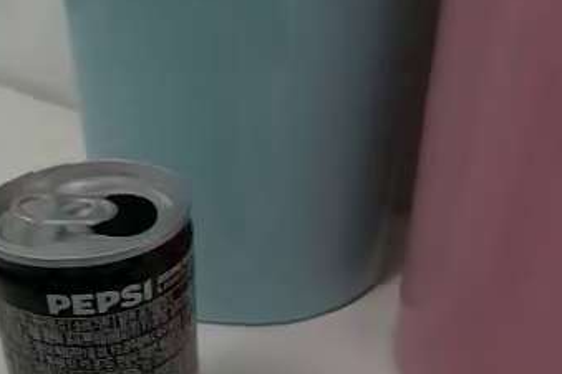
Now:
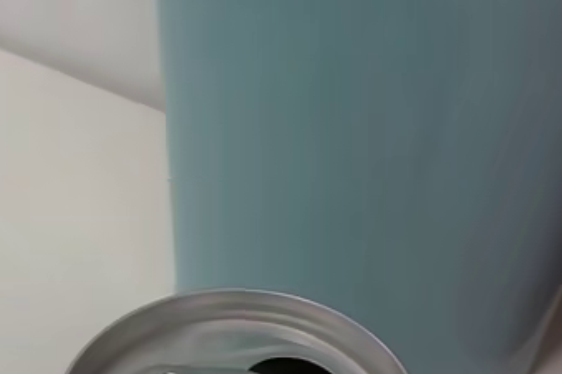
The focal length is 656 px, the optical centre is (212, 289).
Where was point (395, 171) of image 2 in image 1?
[227, 108]
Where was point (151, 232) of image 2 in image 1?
hidden
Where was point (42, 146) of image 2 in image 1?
out of view
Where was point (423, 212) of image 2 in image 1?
[252, 139]
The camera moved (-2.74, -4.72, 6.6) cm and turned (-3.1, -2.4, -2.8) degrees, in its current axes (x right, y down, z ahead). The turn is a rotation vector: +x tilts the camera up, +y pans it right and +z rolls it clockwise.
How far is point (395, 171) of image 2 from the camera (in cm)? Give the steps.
Match in image 1: (227, 108)
Lens distortion: small
Without the rotation = (227, 108) rotated by (3.1, 2.4, 2.8) degrees = (265, 70)
Disparity in x = 265 - 395 = -130 px
Pixels from centre = 265 - 212 = 53 px
Depth = (focal length * move right - pixels from centre * move ahead) / disparity = (656 * (-2.74) - 53 * 6.6) / (-130) = (-1797.44 - 349.8) / (-130) = -2147.24 / (-130) = 16.5 cm
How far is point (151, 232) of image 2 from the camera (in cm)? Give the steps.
Match in image 1: hidden, so can't triangulate
Estimated depth ≈ 32.0 cm
